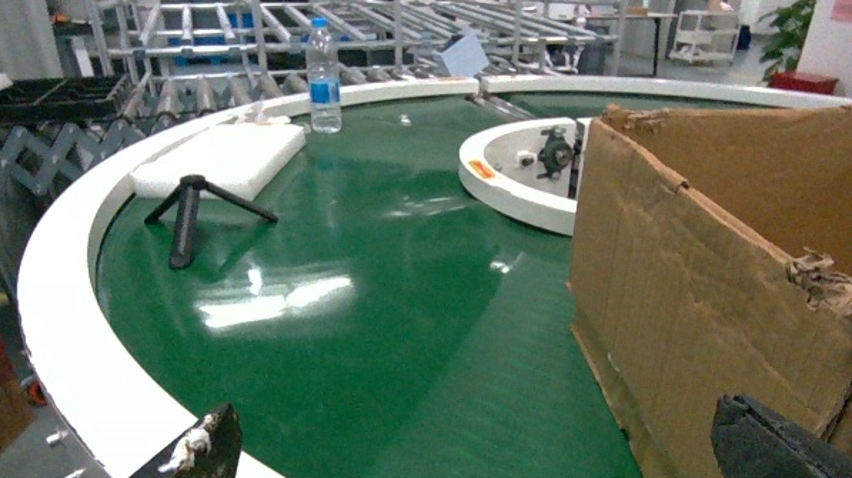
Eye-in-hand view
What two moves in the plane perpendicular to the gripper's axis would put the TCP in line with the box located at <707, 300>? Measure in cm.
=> It's 13.0 centimetres to the right and 8.0 centimetres down in the gripper's frame.
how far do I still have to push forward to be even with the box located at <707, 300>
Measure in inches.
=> Roughly 6.7 inches ahead of the tips.
